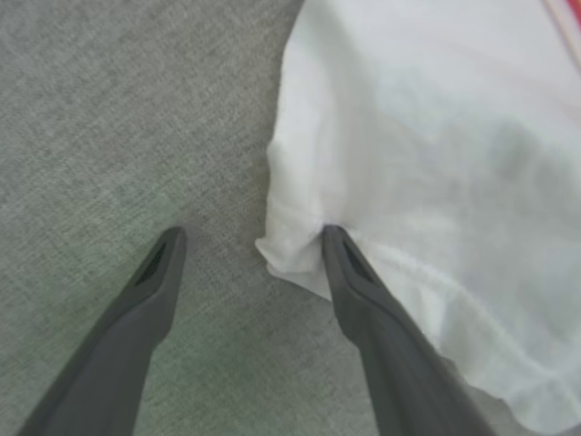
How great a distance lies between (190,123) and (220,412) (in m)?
0.081

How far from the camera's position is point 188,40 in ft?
0.256

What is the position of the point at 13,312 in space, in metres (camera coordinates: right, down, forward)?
(-0.075, 0.026, 0.083)

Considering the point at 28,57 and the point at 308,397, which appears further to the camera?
the point at 308,397

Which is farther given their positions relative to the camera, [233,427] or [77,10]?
[233,427]

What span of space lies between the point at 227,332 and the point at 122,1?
8.7 centimetres

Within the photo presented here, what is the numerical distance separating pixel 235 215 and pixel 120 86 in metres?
0.042

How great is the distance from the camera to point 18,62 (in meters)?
0.073

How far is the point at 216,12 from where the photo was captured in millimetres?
78

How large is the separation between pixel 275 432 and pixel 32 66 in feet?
0.388

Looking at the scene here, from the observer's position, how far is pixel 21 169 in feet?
0.254

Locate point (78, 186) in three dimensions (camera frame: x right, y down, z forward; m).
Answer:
(-0.053, -0.008, 0.080)

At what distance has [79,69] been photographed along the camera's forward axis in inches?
2.97

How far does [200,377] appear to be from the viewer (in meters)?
0.094

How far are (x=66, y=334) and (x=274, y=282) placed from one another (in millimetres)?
59

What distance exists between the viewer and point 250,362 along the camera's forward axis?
0.095 metres

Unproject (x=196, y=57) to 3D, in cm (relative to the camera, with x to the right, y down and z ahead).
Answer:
(-2.2, -3.8, 7.9)

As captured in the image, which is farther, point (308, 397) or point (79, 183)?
point (308, 397)

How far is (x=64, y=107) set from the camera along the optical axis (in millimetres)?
76

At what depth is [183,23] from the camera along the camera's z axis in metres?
0.077

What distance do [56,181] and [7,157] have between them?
0.045 feet
